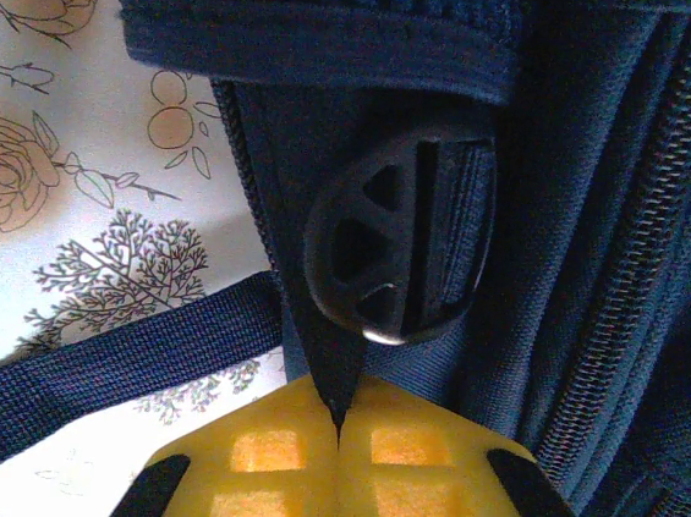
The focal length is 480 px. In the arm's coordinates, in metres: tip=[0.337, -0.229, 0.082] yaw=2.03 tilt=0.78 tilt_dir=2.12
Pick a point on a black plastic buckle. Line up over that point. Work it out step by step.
Black plastic buckle: at (404, 236)
Where the gripper would land: (174, 282)
Offset right in the picture ≈ -0.002 m
Offset up in the picture ≈ 0.040 m
Picture right, in the arm's axes = (cos(yaw), sin(yaw)) = (cos(2.03), sin(2.03)) = (-0.443, 0.896)
Picture up, in the arm's axes = (-sin(yaw), cos(yaw)) = (-0.896, -0.443)
Move = offset right × picture right + offset up × picture up = -0.002 × (-0.443, 0.896) + 0.040 × (-0.896, -0.443) = (-0.035, -0.020) m
Target = tip + move = (0.337, -0.229) + (-0.035, -0.020) = (0.302, -0.249) m
Length of the move = √((-0.035)² + (-0.020)²) = 0.040 m
Lined up before the move (within 0.02 m)? 0.040 ≥ 0.02, so no
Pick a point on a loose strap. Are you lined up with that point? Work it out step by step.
Loose strap: at (92, 364)
Where the gripper would land: (174, 282)
Offset right in the picture ≈ -0.027 m
Offset up in the picture ≈ -0.012 m
Picture right, in the arm's axes = (cos(yaw), sin(yaw)) = (cos(2.03), sin(2.03)) = (-0.443, 0.896)
Picture up, in the arm's axes = (-sin(yaw), cos(yaw)) = (-0.896, -0.443)
Move = offset right × picture right + offset up × picture up = -0.027 × (-0.443, 0.896) + (-0.012) × (-0.896, -0.443) = (0.023, -0.019) m
Target = tip + move = (0.337, -0.229) + (0.023, -0.019) = (0.360, -0.248) m
Length of the move = √(0.023² + (-0.019)²) = 0.030 m
Lined up (within 0.02 m)? 0.030 ≥ 0.02, so no
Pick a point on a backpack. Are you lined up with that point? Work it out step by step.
Backpack: at (618, 175)
Where the gripper would land: (174, 282)
Offset right in the picture ≈ 0.028 m
Offset up in the picture ≈ 0.046 m
Picture right, in the arm's axes = (cos(yaw), sin(yaw)) = (cos(2.03), sin(2.03)) = (-0.443, 0.896)
Picture up, in the arm's axes = (-sin(yaw), cos(yaw)) = (-0.896, -0.443)
Move = offset right × picture right + offset up × picture up = 0.028 × (-0.443, 0.896) + 0.046 × (-0.896, -0.443) = (-0.054, 0.005) m
Target = tip + move = (0.337, -0.229) + (-0.054, 0.005) = (0.283, -0.224) m
Length of the move = √((-0.054)² + 0.005²) = 0.054 m
Lined up (within 0.02 m)? 0.054 ≥ 0.02, so no
